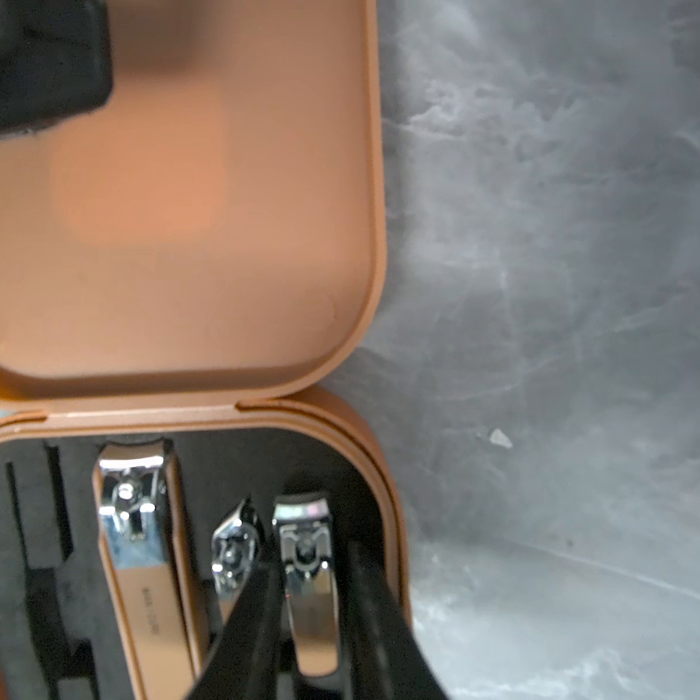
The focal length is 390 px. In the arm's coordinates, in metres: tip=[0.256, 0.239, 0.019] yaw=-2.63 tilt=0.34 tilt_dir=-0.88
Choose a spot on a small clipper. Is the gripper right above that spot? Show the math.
Small clipper: pixel (308, 605)
Where the gripper would land: (298, 567)
Offset right in the image ≈ 0.003 m
Offset up in the image ≈ -0.004 m
Image right, in the arm's axes = (cos(yaw), sin(yaw)) = (cos(-2.63), sin(-2.63)) = (-0.872, -0.490)
Image up, in the arm's axes = (-sin(yaw), cos(yaw)) = (0.490, -0.872)
Move = offset right × image right + offset up × image up = 0.003 × (-0.872, -0.490) + (-0.004) × (0.490, -0.872) = (-0.005, 0.002) m
New position = tip + move = (0.256, 0.239) + (-0.005, 0.002) = (0.251, 0.241) m
Length of the move = √((-0.005)² + 0.002²) = 0.005 m
Lined up (within 0.02 m)? 0.005 < 0.02, so yes
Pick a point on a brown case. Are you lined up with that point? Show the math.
Brown case: pixel (150, 291)
Where the gripper would land: (298, 567)
Offset right in the image ≈ -0.036 m
Offset up in the image ≈ 0.061 m
Image right, in the arm's axes = (cos(yaw), sin(yaw)) = (cos(-2.63), sin(-2.63)) = (-0.872, -0.490)
Image up, in the arm's axes = (-sin(yaw), cos(yaw)) = (0.490, -0.872)
Move = offset right × image right + offset up × image up = -0.036 × (-0.872, -0.490) + 0.061 × (0.490, -0.872) = (0.061, -0.036) m
New position = tip + move = (0.256, 0.239) + (0.061, -0.036) = (0.317, 0.203) m
Length of the move = √(0.061² + (-0.036)²) = 0.071 m
Lined up (within 0.02 m)? 0.071 ≥ 0.02, so no
